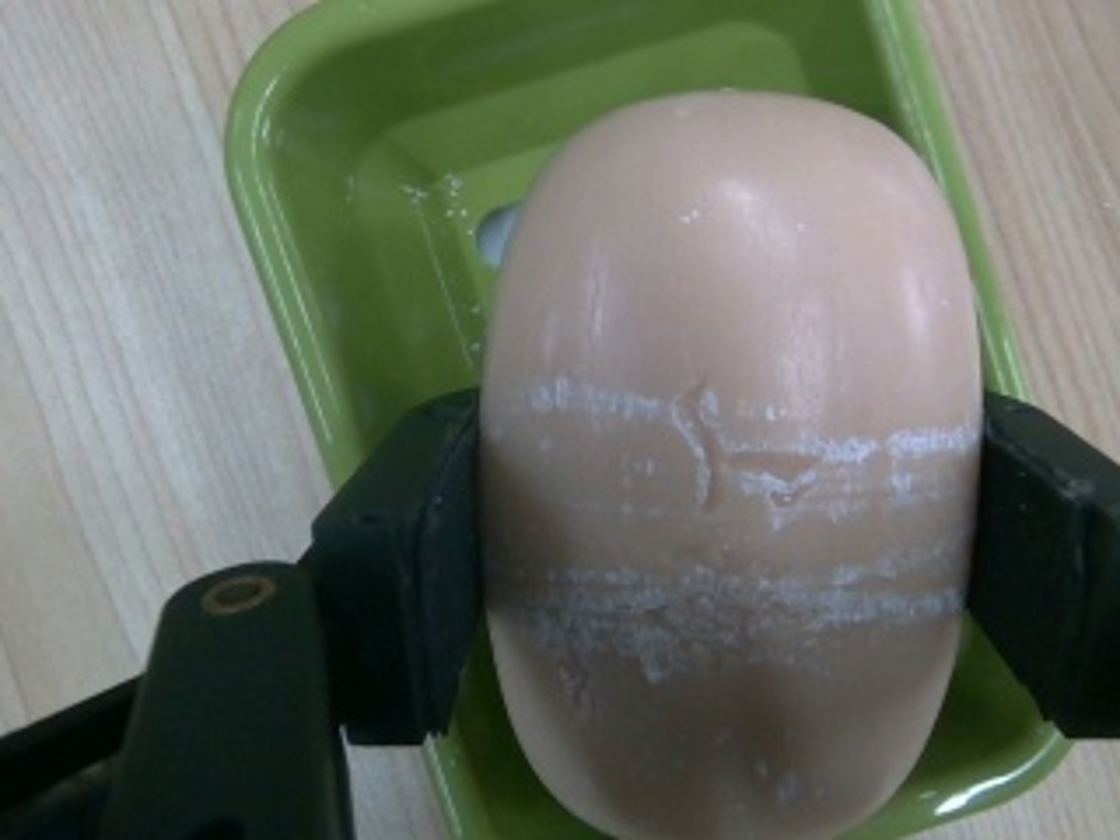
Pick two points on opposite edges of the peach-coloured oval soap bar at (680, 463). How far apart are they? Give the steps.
True size ≈ 5.4 cm
Opposite edges: (484, 463), (974, 463)
Size in the image = 974 − 484 = 490 px
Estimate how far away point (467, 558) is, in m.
0.083
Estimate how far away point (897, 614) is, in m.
0.080
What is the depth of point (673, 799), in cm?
8.1
